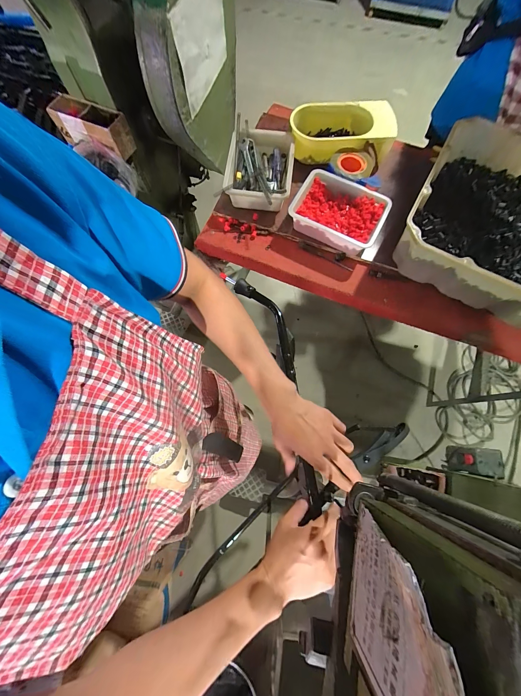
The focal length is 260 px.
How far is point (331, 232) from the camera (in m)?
0.679
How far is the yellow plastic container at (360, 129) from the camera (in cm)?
76.0
